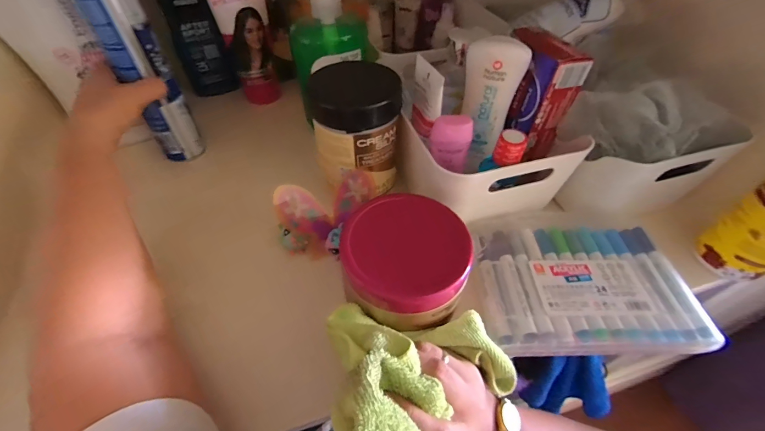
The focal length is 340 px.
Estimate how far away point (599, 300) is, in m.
0.301
